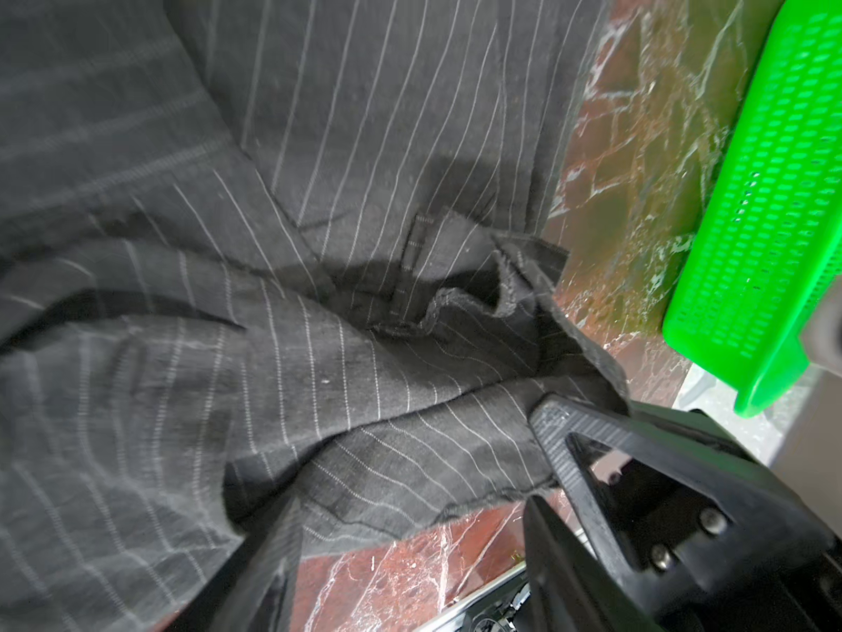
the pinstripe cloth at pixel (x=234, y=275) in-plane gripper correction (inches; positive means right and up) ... (-2.2, 1.8)
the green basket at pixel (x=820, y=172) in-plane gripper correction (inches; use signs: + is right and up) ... (12.1, 2.3)
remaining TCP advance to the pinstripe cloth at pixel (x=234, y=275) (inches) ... 1.9
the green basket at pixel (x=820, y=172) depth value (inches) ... 10.4
